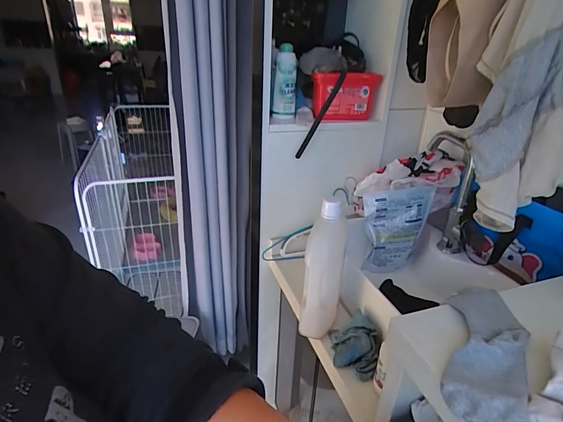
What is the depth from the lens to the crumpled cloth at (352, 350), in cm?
69.7
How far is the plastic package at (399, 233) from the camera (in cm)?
88.4
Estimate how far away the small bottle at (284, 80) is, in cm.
90.1
